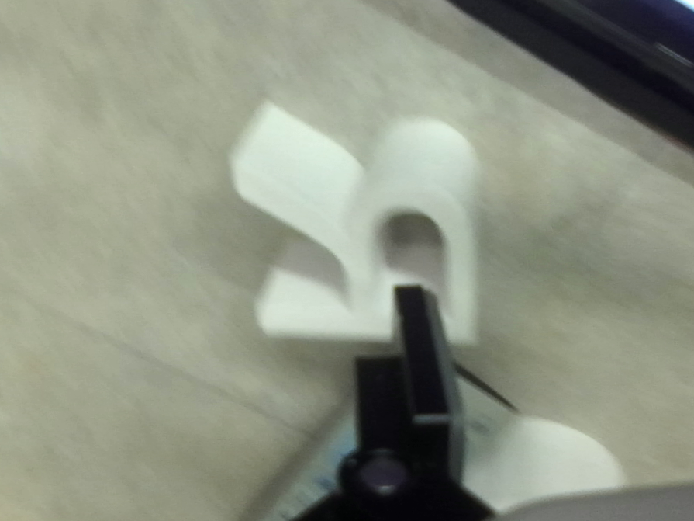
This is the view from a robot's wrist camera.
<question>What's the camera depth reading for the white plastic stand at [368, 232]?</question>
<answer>26.3 centimeters.</answer>
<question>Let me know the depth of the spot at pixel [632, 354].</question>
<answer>28.6 centimeters.</answer>
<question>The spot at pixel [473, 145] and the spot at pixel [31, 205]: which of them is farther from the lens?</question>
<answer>The spot at pixel [31, 205].</answer>
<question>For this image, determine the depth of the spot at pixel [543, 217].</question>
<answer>26.5 centimeters.</answer>
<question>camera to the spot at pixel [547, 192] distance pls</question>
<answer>26.0 centimeters.</answer>
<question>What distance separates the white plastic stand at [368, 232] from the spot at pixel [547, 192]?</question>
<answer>5.7 centimeters.</answer>
